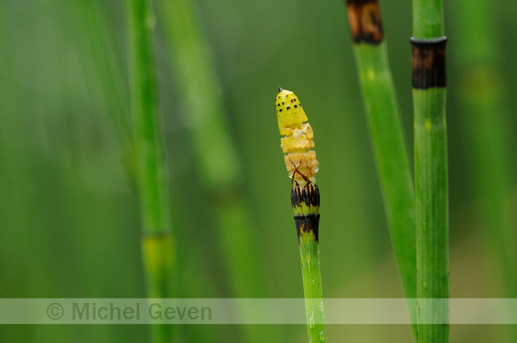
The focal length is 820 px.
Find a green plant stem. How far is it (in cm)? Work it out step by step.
Position in the image: (430, 213)
Opposite edges: (430, 88), (432, 341)
Apparent size = sqrt((432 - 430)^2 + (341 - 88)^2) = 253 px
Physical size: about 3.6 cm
Depth = focal length * physical size / apparent size = 820 * 3.6 / 253 = 11.7 cm
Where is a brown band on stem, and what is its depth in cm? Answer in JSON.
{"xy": [429, 62], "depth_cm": 11.7}
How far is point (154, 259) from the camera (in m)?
0.151
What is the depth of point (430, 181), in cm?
11.5
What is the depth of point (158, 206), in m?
0.145
